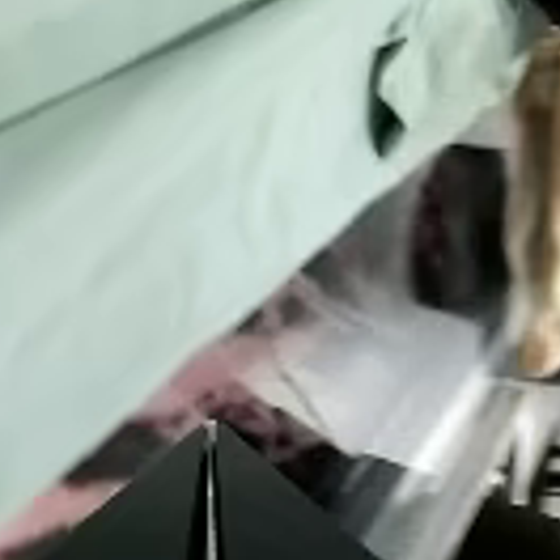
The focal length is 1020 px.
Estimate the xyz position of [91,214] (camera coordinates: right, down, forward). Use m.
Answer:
(-0.060, -0.021, 0.321)

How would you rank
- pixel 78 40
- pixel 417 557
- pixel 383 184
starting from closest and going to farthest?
pixel 78 40, pixel 383 184, pixel 417 557

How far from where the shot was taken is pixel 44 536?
1.121 feet

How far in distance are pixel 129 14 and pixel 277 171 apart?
124mm

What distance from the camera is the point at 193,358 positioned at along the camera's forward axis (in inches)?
15.70

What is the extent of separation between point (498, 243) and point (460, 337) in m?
0.08

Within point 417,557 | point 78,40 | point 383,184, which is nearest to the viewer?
point 78,40

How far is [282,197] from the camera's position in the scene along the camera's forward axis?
1.413 feet

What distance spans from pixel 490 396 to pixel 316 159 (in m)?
0.46

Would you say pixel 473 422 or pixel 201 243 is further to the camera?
pixel 473 422

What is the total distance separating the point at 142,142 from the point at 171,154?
0.02 meters

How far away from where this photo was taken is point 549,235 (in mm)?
886

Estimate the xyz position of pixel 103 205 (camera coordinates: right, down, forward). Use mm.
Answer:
(-56, -24, 325)

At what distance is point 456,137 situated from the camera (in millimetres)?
680

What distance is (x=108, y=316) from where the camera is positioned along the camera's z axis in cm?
34.1

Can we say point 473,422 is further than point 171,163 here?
Yes

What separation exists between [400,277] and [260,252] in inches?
7.38

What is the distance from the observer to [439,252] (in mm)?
647

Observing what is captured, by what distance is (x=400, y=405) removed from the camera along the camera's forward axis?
2.130 ft

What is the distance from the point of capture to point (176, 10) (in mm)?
335

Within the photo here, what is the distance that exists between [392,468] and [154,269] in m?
0.34

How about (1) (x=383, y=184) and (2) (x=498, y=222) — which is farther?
(2) (x=498, y=222)

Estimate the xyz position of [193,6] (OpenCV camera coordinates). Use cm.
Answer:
(-2.9, -9.2, 34.4)
